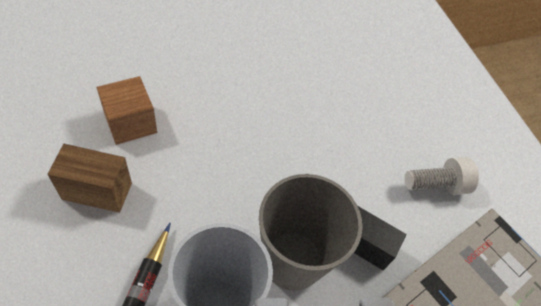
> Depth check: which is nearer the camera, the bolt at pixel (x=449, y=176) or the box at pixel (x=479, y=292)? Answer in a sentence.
Of the box at pixel (x=479, y=292) and the bolt at pixel (x=449, y=176), the one nearer the lens is the box.
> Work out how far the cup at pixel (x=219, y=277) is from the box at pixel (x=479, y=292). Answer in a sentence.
Between the cup at pixel (x=219, y=277) and the box at pixel (x=479, y=292), the distance is 22.0 centimetres.
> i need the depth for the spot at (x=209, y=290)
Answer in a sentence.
In camera coordinates, the spot at (x=209, y=290) has a depth of 40.7 centimetres.
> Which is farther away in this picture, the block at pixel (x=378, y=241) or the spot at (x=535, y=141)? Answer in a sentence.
Comparing the block at pixel (x=378, y=241) with the spot at (x=535, y=141), the object at greater depth is the spot at (x=535, y=141).
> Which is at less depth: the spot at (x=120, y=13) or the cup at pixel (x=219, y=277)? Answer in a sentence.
Between the spot at (x=120, y=13) and the cup at pixel (x=219, y=277), the one closer to the camera is the cup at pixel (x=219, y=277).
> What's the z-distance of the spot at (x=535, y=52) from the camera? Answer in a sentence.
The distance between the lens and the spot at (x=535, y=52) is 192.9 centimetres.
